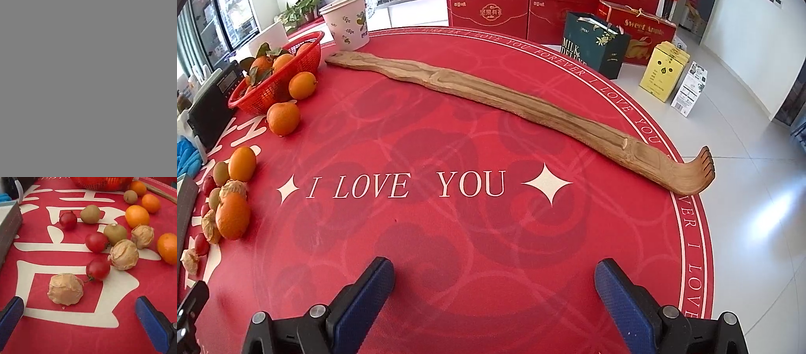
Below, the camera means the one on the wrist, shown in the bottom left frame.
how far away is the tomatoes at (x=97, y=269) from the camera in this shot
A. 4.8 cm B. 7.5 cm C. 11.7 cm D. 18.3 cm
C.

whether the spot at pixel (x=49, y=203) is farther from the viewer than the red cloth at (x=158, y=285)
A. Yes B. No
A.

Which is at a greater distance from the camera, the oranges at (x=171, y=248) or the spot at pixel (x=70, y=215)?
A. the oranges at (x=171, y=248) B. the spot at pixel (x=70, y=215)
B.

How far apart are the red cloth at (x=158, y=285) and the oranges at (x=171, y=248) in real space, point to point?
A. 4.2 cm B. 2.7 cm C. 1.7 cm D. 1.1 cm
A.

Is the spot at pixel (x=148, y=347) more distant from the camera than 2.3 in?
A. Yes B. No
A.

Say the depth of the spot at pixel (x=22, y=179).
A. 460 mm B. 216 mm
B.

